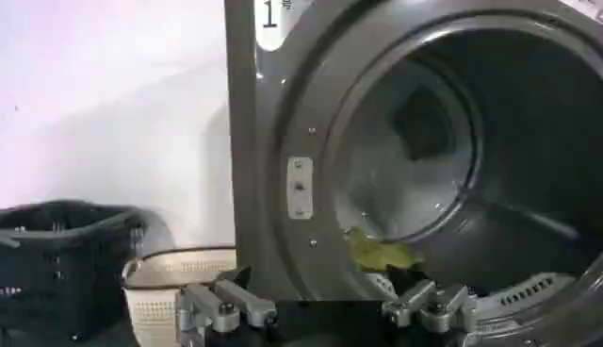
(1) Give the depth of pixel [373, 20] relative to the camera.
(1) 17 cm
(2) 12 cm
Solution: 1
